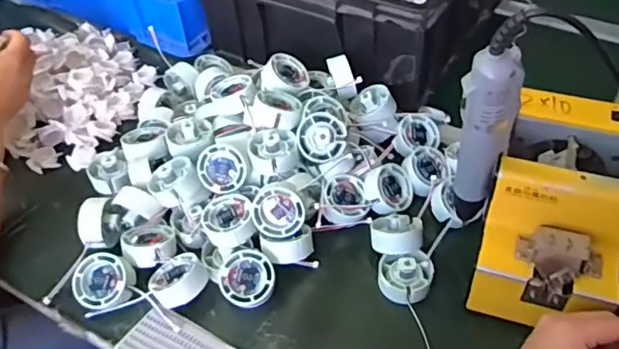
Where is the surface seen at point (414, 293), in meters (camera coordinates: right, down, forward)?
(0.105, 0.118, 0.549)

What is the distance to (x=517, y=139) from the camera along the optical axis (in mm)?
547

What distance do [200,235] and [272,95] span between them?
0.588 feet

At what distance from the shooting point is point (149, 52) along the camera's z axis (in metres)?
0.885

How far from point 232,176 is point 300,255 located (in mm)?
118

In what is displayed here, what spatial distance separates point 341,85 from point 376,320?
29.4cm

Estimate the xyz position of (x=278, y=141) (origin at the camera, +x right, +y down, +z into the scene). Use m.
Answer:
(-0.033, -0.036, 0.620)

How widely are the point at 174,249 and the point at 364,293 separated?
208 millimetres

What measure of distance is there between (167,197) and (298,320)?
8.06 inches

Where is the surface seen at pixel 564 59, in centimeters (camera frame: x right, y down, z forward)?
(42.5, -19.1, 90.5)

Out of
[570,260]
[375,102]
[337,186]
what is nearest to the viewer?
[570,260]

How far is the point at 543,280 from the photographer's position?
0.477 metres

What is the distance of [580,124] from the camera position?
517 mm

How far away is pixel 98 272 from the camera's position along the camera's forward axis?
574mm

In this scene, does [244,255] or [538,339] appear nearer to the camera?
[538,339]

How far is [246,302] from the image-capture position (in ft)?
1.810

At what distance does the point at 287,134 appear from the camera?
630 mm

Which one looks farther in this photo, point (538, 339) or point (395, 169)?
point (395, 169)

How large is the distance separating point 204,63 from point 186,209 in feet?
0.901

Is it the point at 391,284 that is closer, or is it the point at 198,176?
the point at 391,284

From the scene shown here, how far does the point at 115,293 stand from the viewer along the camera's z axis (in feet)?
1.869

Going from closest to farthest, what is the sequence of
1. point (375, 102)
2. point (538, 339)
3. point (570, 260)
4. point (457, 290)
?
point (538, 339), point (570, 260), point (457, 290), point (375, 102)

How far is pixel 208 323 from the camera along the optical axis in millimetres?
562
